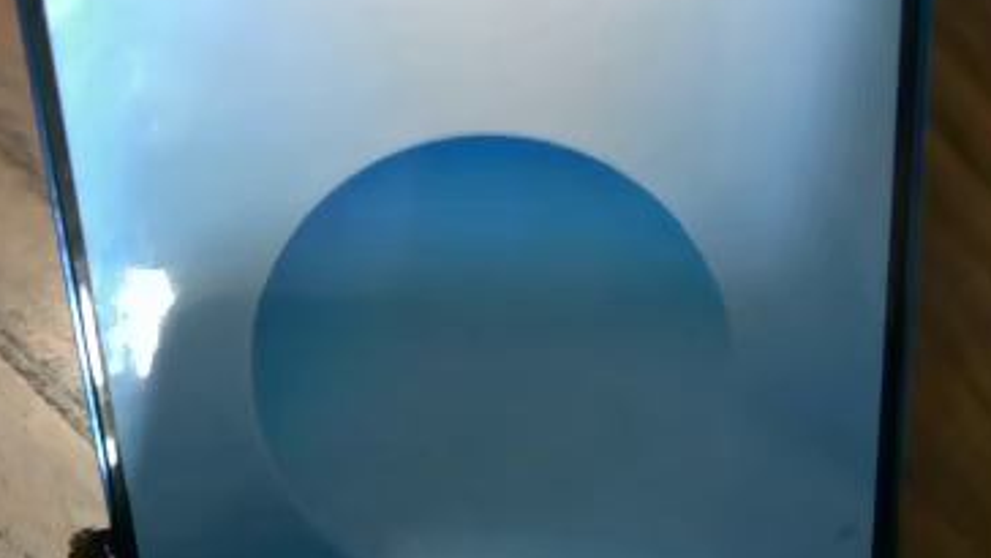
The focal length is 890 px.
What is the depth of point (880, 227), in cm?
7.9
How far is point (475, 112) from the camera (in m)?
0.08
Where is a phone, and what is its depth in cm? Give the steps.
Pixel: (480, 80)
Endpoints: (74, 315), (907, 315)
Span in pixels = 907 - 74 = 833 px
Physical span ≈ 7.7 cm
Distance from the camera = focal length × physical span / span in pixels = 890 × 7.7 / 833 = 8.2 cm
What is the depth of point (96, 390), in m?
0.08
